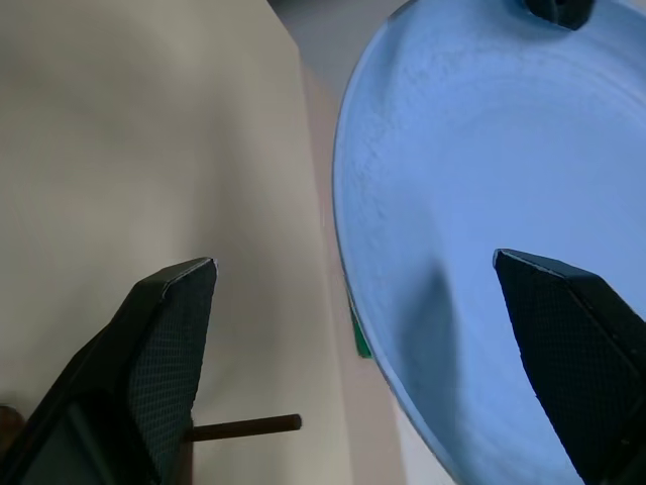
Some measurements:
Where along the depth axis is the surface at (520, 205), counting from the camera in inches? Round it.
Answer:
6
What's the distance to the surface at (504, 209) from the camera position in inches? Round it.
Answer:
6
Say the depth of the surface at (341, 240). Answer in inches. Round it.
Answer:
4
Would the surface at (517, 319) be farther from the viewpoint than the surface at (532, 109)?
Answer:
no
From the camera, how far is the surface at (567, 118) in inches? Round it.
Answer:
6
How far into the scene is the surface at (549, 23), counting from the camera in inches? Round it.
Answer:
7
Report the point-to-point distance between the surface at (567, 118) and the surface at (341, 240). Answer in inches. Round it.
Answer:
5
